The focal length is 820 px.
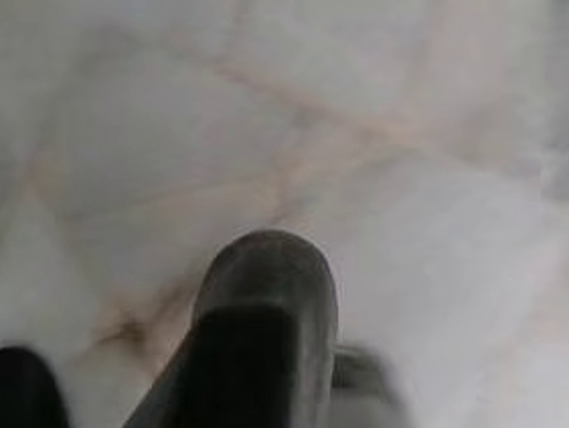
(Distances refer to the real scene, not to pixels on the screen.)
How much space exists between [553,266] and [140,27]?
0.382 metres

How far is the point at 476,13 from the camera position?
0.648m

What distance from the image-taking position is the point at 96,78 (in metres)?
0.674

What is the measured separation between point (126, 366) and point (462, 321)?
268 millimetres

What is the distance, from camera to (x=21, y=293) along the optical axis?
67.0 centimetres

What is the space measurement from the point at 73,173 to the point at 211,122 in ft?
0.381

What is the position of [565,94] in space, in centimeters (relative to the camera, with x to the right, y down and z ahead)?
(22.6, -9.6, 63.7)

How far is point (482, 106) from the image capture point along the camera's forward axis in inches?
25.29

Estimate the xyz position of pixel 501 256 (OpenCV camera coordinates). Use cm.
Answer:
(17.3, 3.4, 63.5)

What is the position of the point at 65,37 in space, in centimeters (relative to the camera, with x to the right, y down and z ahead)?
(-17.3, -14.0, 67.9)

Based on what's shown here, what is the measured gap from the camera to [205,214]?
65.9 cm

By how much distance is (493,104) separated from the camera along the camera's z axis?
2.106ft

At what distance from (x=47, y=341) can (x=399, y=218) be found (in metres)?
0.295

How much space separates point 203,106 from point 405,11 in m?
0.179

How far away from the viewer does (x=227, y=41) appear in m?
0.665

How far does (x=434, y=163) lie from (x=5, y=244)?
346 millimetres

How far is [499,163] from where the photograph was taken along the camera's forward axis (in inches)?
25.15

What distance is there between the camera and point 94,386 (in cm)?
66.2
